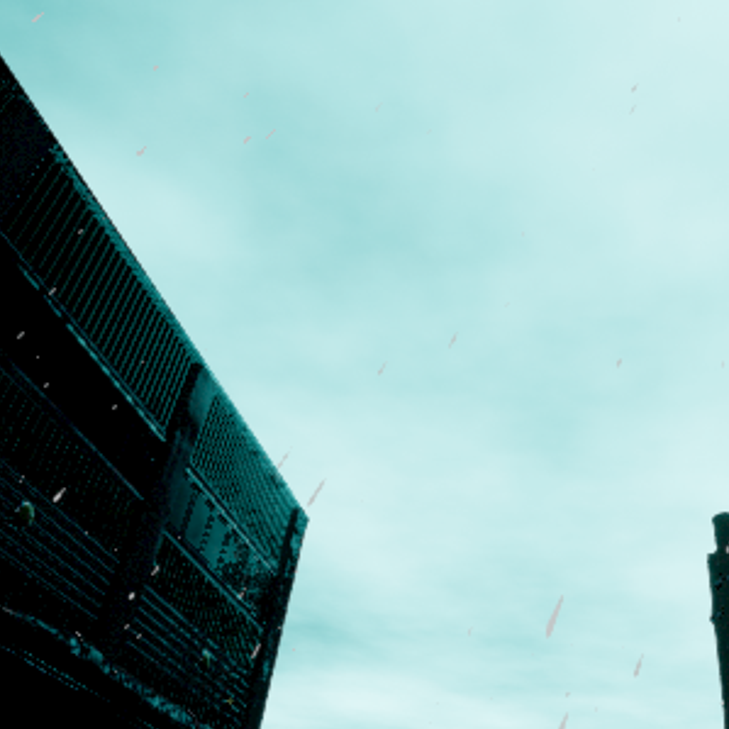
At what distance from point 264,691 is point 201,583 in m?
5.13

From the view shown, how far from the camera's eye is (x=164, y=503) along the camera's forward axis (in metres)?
19.4

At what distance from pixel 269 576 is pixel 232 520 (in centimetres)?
347

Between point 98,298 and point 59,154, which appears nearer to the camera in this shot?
point 59,154

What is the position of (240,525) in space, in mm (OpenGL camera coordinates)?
(-3522, -4683, -23528)

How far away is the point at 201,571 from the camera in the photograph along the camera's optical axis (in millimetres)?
21350

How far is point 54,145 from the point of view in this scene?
16.0 m

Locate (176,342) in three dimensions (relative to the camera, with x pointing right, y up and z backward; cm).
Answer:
(-469, 58, -2050)

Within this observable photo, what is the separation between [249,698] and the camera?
77.4 feet

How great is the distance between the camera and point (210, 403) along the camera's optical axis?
22.1 meters

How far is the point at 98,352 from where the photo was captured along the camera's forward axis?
17.5 metres

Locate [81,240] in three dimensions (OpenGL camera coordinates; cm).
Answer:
(-588, 264, -1706)

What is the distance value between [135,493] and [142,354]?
322 centimetres

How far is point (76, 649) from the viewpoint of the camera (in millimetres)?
14127

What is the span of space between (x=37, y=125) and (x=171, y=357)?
6614 mm

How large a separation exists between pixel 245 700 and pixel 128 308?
12258mm

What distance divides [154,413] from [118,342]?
218 centimetres

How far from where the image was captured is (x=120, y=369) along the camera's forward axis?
18.2 metres

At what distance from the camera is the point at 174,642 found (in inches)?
789
